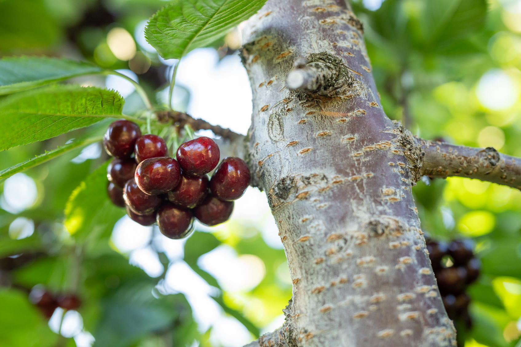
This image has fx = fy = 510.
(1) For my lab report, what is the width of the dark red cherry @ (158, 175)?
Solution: ~2.3 cm
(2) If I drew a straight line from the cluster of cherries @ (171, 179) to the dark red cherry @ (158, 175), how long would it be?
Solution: ~0.7 cm
